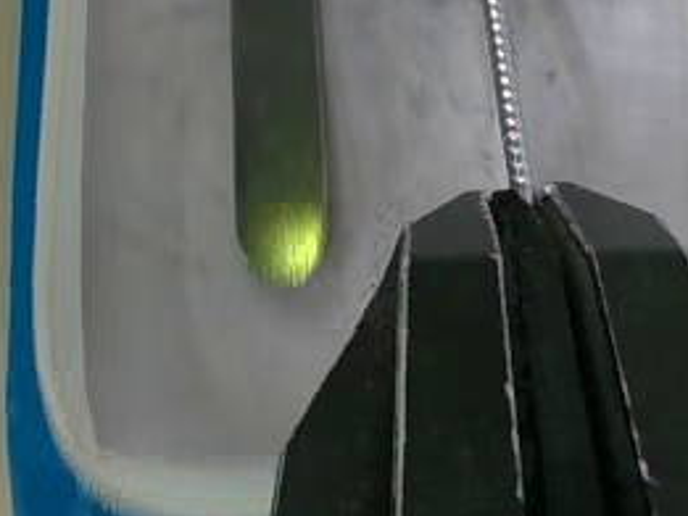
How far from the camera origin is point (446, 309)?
0.07m

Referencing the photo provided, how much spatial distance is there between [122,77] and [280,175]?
0.93 inches

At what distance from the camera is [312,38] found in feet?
0.40

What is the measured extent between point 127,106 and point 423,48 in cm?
3.7

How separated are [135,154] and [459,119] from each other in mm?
40

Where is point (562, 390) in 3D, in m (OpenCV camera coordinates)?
(0.014, 0.009, 0.068)

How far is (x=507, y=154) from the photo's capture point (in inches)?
4.67

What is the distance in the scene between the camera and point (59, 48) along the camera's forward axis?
12.9cm

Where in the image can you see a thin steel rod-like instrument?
[486, 3]

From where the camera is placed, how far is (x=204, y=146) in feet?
0.41

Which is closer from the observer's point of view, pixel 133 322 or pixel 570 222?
pixel 570 222

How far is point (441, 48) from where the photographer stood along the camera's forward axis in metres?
0.12

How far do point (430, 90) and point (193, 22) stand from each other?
0.03m

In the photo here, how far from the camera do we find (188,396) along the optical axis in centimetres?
13.1

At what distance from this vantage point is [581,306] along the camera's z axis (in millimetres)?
72

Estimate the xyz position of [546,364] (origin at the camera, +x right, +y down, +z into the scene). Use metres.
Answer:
(0.014, 0.007, 0.070)
